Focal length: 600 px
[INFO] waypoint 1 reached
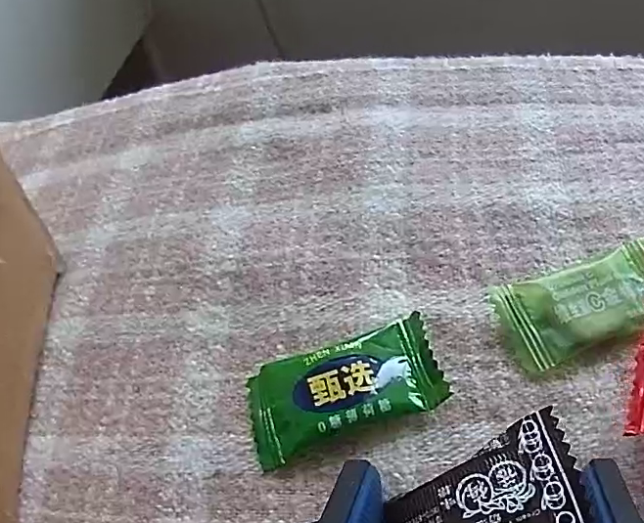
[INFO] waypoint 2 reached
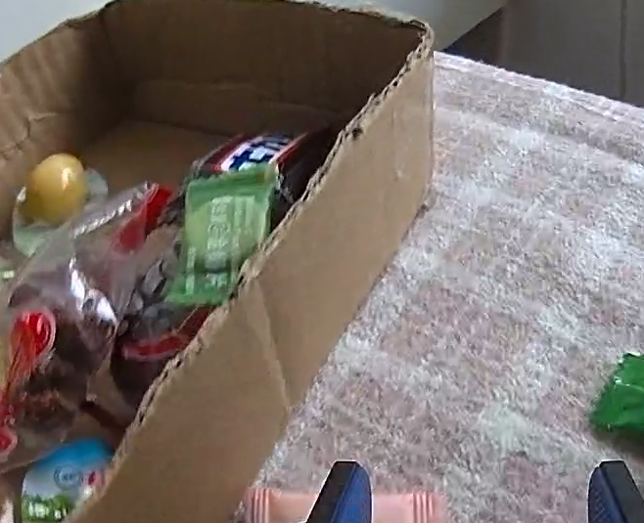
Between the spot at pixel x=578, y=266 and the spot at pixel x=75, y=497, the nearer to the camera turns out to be the spot at pixel x=75, y=497.
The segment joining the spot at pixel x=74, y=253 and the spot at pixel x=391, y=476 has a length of 3.7 inches.
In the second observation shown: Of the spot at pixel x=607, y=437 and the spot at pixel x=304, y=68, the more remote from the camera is the spot at pixel x=304, y=68.
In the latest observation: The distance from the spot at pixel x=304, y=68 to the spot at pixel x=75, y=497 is 6.1 inches.
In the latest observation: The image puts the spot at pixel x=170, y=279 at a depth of 5.7 inches.
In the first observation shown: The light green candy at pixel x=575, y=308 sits 5.3 inches from the camera.
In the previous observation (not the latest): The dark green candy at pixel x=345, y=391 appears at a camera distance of 5.2 inches.
